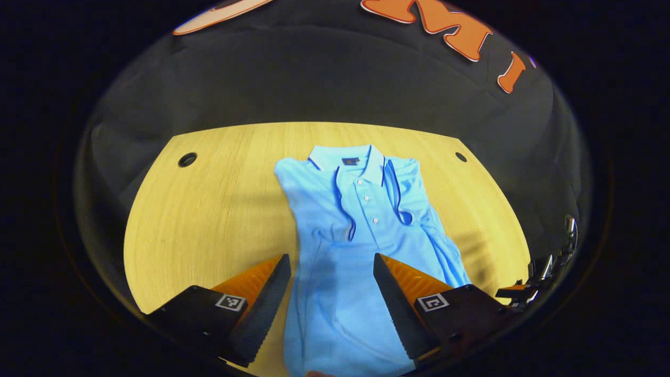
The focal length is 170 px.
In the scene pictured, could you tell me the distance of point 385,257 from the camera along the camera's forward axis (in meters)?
0.139

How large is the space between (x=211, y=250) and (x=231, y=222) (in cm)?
6.4

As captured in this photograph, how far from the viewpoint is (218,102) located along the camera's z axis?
0.318 meters

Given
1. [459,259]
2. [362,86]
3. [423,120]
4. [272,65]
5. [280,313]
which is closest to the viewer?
[280,313]

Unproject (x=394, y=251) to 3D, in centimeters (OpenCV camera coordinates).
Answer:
(9.6, 11.6, 25.0)

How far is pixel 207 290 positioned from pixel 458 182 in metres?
0.547

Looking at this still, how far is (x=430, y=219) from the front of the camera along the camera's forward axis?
0.287 meters

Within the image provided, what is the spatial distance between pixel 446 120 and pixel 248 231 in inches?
27.09

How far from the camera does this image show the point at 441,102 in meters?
0.398

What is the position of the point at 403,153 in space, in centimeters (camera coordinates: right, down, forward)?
(18.7, -11.0, 43.4)

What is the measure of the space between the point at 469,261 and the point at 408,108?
0.489m

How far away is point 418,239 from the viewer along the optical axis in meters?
0.267

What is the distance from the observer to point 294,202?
0.280m

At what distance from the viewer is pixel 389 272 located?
0.368 ft

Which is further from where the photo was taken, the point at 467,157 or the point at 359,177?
the point at 467,157

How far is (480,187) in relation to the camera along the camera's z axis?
1.330 feet

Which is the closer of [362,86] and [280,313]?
[280,313]

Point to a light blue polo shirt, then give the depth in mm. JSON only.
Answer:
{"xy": [359, 229], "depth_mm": 271}

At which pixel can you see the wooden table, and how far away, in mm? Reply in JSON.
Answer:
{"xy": [215, 219], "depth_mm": 240}
